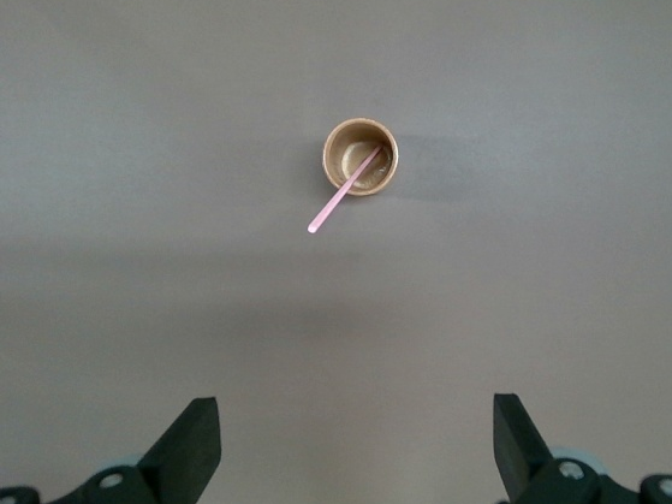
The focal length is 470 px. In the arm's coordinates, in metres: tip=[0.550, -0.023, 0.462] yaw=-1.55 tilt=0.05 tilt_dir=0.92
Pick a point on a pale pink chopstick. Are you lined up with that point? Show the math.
Pale pink chopstick: at (338, 196)
Where the gripper would land: (390, 249)
Gap right in the picture ≈ -0.048 m
Gap up in the picture ≈ 0.072 m
Picture right, in the arm's axes = (cos(yaw), sin(yaw)) = (cos(-1.55), sin(-1.55)) = (0.021, -1.000)
Picture up, in the arm's axes = (-sin(yaw), cos(yaw)) = (1.000, 0.021)
Move = gap right × picture right + gap up × picture up = -0.048 × (0.021, -1.000) + 0.072 × (1.000, 0.021) = (0.071, 0.050) m
Target = tip + move = (0.550, -0.023) + (0.071, 0.050) = (0.621, 0.027) m
Distance to move = √(0.071² + 0.050²) = 0.087 m
Lined up (within 0.02 m)? 0.087 ≥ 0.02, so no
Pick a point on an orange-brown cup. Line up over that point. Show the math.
Orange-brown cup: at (356, 136)
Where the gripper would land: (390, 249)
Gap right in the picture ≈ -0.039 m
Gap up in the picture ≈ 0.145 m
Picture right, in the arm's axes = (cos(yaw), sin(yaw)) = (cos(-1.55), sin(-1.55)) = (0.021, -1.000)
Picture up, in the arm's axes = (-sin(yaw), cos(yaw)) = (1.000, 0.021)
Move = gap right × picture right + gap up × picture up = -0.039 × (0.021, -1.000) + 0.145 × (1.000, 0.021) = (0.144, 0.042) m
Target = tip + move = (0.550, -0.023) + (0.144, 0.042) = (0.694, 0.019) m
Distance to move = √(0.144² + 0.042²) = 0.150 m
Already lined up (within 0.02 m)? 0.150 ≥ 0.02, so no
